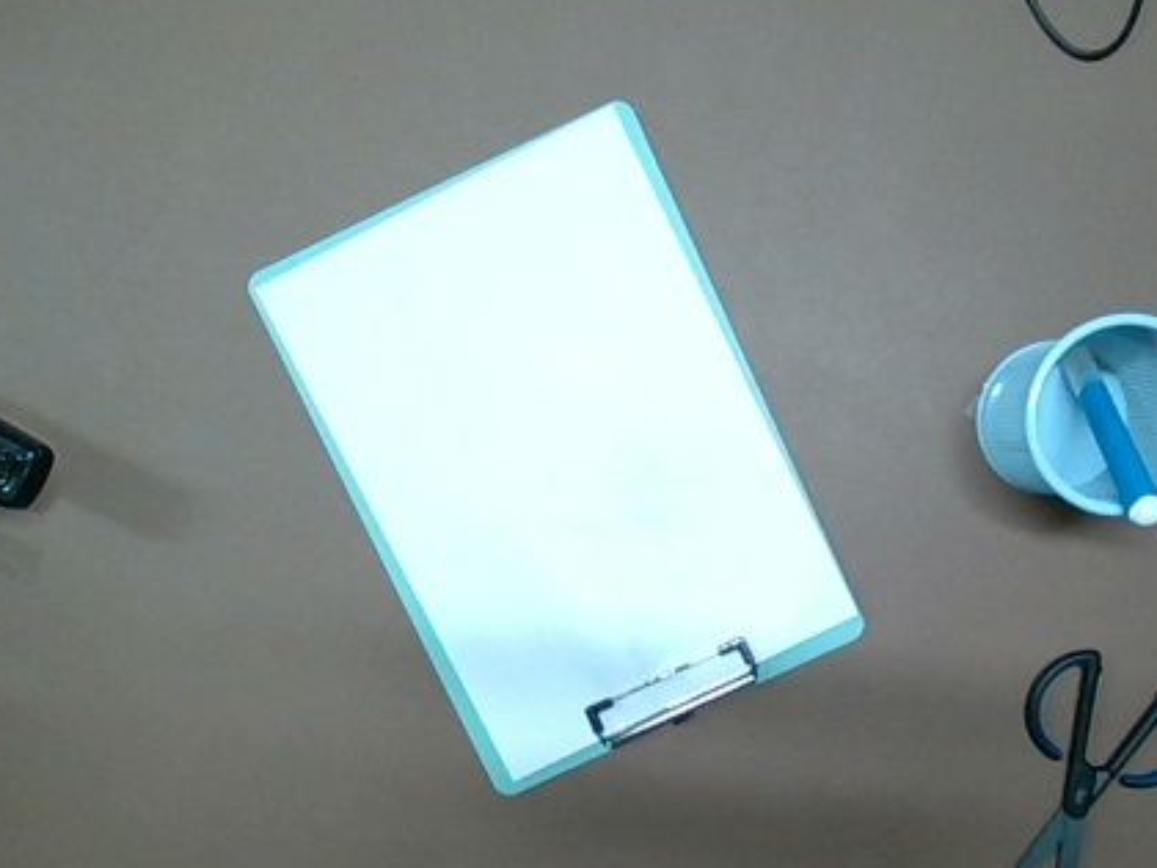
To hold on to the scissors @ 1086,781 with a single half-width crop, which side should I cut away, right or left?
left
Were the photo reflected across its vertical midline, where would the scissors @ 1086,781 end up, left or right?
left
